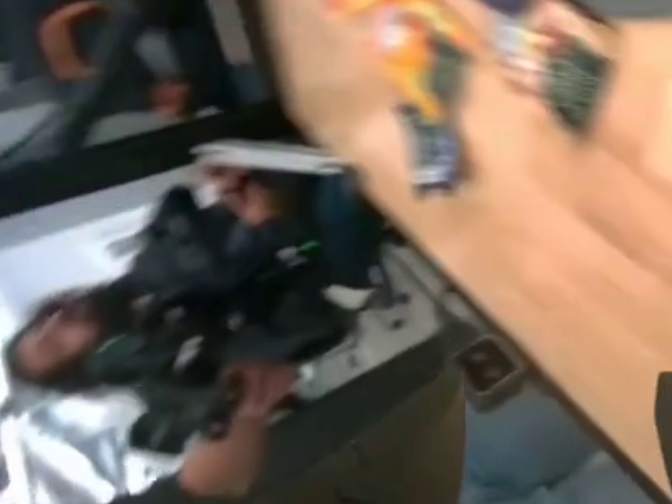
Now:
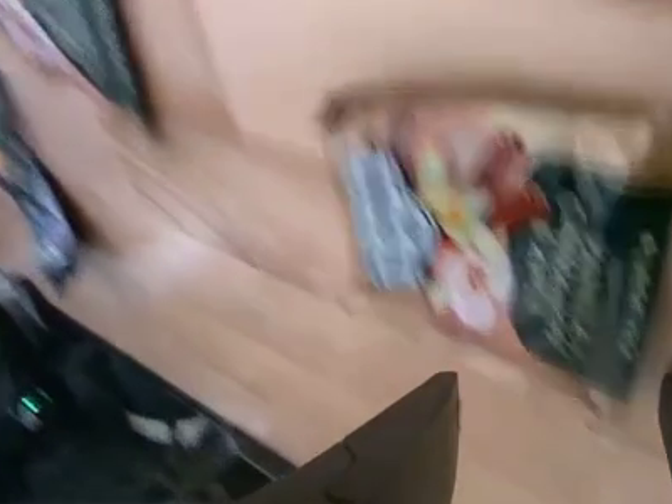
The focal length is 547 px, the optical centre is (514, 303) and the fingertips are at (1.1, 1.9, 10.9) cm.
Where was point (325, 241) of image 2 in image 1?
[671, 241]
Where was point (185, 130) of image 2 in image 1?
[600, 149]
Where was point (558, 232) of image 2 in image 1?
out of view
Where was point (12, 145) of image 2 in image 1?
[439, 105]
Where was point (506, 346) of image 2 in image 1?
out of view
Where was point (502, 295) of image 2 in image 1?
out of view
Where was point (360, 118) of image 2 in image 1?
out of view
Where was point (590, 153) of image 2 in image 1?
out of view
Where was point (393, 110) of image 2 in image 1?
out of view
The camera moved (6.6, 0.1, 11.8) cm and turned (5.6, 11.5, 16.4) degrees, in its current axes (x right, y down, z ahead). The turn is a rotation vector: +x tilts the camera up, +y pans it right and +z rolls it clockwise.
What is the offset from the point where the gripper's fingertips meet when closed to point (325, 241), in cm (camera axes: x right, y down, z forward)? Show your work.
In image 1: (671, 241)
Lens distortion: small
With the camera's turn undone = (671, 241) rotated by (-5.6, -11.5, -16.4) degrees = (542, 271)
Parallax in x = 542 - 325 = 217 px
Pixels from centre = 542 - 514 = 28 px
Depth = (focal length * move right - pixels from centre * move ahead) / parallax = (547 * 6.6 - 28 * 11.8) / 217 = (3610.2 - 330.4) / 217 = 3279.8 / 217 = 15.1 cm
Right of the camera = (x - centre x) * depth / focal length = (325 - 514) * 15.1 / 547 = -5.2 cm
Down from the camera = (y - centre y) * depth / focal length = (241 - 303) * 15.1 / 547 = -1.7 cm
From the fingertips = (right, down, depth) - fingertips = (-5.2, -1.7, 15.1) - (1.1, 1.9, 10.9) = (-6.3, -3.6, 4.2) cm
Between the fingers? no
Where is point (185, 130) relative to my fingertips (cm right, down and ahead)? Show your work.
In image 1: (600, 149)
Lens distortion: small
With the camera's turn undone = (600, 149) rotated by (-5.6, -11.5, -16.4) degrees = (452, 203)
Parallax in x = 452 - 185 = 267 px
Pixels from centre = 452 - 514 = -62 px
Depth = (focal length * move right - pixels from centre * move ahead) / parallax = (547 * 6.6 - (-62) * 11.8) / 267 = (3610.2 - (-731.6)) / 267 = 4341.8 / 267 = 16.3 cm
Right of the camera = (x - centre x) * depth / focal length = (185 - 514) * 16.3 / 547 = -9.8 cm
Down from the camera = (y - centre y) * depth / focal length = (130 - 303) * 16.3 / 547 = -5.2 cm
From the fingertips = (right, down, depth) - fingertips = (-9.8, -5.2, 16.3) - (1.1, 1.9, 10.9) = (-10.9, -7.1, 5.4) cm
Between the fingers? no
